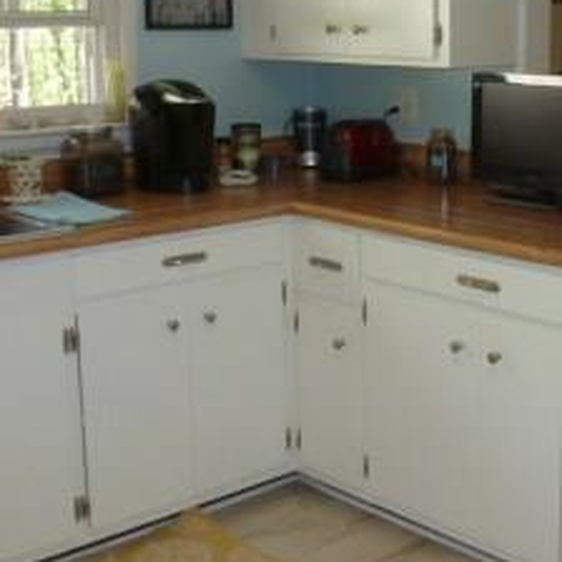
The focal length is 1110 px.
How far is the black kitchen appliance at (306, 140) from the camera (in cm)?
404.5
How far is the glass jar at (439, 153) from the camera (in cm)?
368.9
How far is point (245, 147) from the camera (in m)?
3.597
